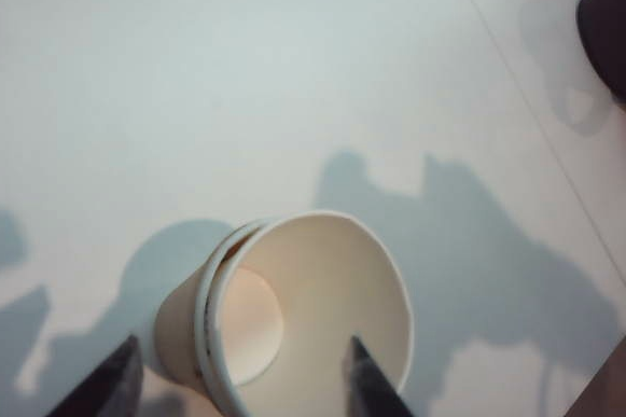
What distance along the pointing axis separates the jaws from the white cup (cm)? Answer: 12.1 cm
